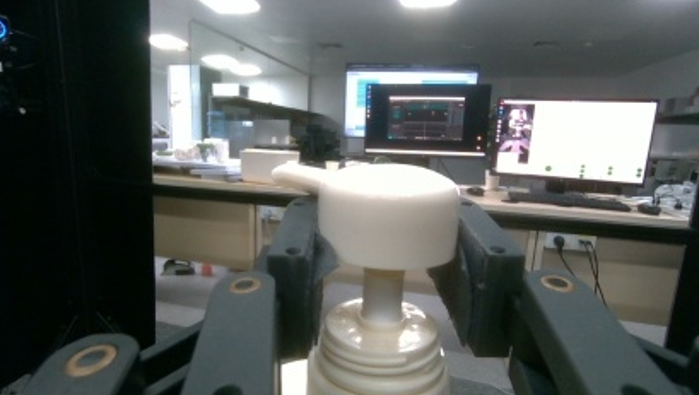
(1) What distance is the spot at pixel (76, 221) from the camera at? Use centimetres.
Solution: Approximately 122.5 centimetres.
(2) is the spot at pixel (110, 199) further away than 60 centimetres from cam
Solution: Yes.
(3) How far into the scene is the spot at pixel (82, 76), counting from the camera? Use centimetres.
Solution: Approximately 119.1 centimetres.
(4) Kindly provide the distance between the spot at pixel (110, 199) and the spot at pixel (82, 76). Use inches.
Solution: Approximately 16.1 inches.
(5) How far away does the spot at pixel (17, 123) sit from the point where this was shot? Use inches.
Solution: Approximately 43.4 inches.
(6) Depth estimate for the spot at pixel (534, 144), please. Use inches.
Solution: Approximately 65.2 inches.
